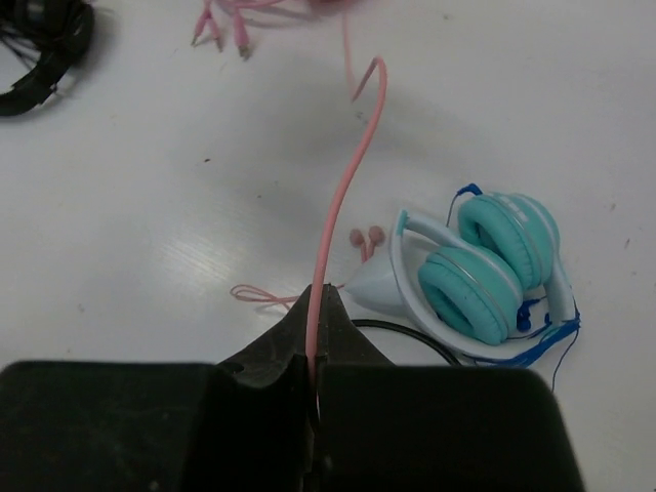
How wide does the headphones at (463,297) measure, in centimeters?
~16.3cm

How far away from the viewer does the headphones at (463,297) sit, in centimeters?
~29.5cm

